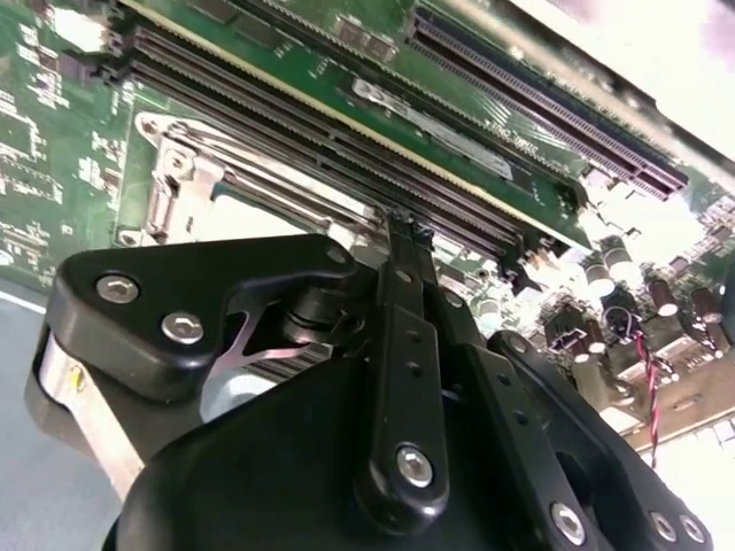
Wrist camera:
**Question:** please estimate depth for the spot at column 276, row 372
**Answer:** 229mm

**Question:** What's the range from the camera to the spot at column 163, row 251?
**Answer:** 84mm

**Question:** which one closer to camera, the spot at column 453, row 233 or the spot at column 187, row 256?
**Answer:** The spot at column 187, row 256

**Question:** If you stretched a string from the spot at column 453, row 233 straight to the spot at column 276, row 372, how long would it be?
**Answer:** 122mm

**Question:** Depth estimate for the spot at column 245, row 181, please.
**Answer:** 151mm

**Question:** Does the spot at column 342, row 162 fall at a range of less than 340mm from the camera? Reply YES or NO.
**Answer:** YES

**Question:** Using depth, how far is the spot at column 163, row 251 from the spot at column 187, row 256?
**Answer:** 4mm

